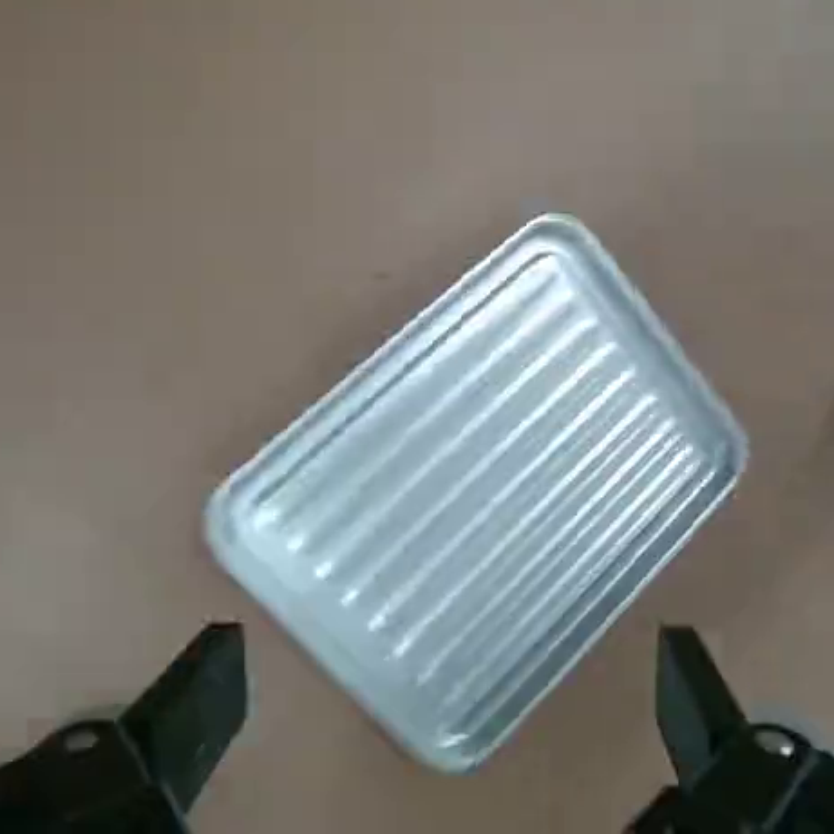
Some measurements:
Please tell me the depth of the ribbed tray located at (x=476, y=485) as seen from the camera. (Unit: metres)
0.385
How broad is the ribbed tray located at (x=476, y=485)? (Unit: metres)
0.262
